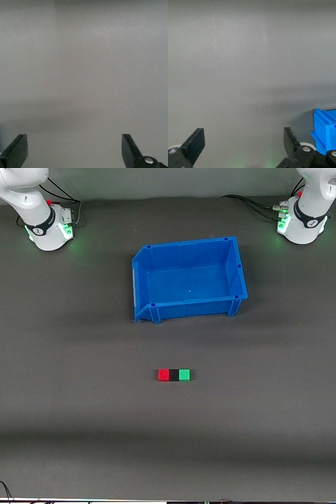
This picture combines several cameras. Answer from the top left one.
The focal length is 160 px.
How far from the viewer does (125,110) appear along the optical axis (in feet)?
1.927

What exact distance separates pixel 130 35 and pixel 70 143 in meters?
0.448

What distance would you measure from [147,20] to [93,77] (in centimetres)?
26.1

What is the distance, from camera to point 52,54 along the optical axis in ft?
1.802

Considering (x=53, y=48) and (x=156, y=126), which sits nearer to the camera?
(x=53, y=48)

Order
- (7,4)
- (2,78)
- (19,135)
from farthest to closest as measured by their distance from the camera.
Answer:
(2,78)
(7,4)
(19,135)

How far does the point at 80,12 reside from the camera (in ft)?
1.723

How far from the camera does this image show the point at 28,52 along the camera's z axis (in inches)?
21.58

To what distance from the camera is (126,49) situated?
0.548 metres

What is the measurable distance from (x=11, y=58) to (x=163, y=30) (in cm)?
52.9

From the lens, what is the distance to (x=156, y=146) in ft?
2.018

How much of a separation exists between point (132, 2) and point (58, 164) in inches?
25.45

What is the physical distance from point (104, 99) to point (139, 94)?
0.126 m

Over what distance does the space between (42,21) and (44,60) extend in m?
0.126

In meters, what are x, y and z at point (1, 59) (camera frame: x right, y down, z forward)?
(-0.289, -0.087, 0.552)

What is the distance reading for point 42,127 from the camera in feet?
1.965

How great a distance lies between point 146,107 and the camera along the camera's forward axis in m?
0.586

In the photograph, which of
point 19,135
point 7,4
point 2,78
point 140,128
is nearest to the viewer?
point 19,135

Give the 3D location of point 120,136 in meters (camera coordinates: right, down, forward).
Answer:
(0.136, 0.199, 0.607)

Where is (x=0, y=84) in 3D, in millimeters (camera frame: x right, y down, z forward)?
(-299, 2, 568)

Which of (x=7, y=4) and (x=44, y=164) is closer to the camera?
(x=7, y=4)

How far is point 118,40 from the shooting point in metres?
0.542

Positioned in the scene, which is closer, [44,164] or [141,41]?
[141,41]
